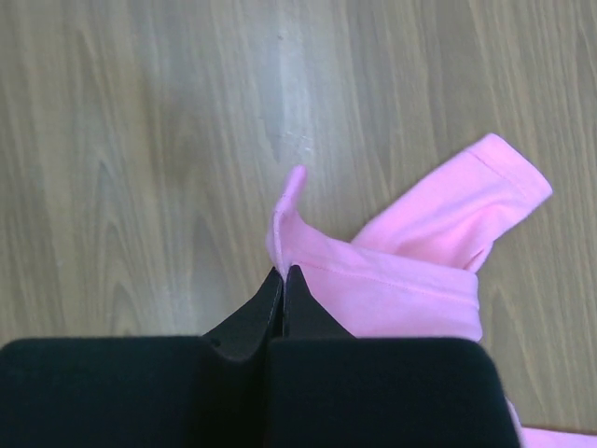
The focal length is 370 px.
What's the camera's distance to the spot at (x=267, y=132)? About 10.8in.
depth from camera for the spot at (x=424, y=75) About 10.9in.
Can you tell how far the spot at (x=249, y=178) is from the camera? About 10.8in.
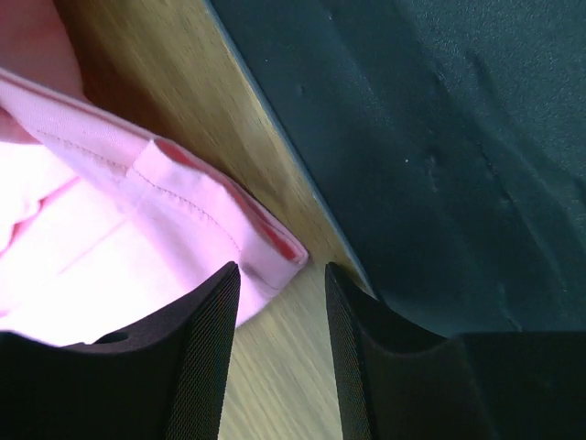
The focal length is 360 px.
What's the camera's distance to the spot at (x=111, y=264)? About 9.1in.
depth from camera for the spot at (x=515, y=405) About 1.2in.
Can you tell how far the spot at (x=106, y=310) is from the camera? About 9.8in.
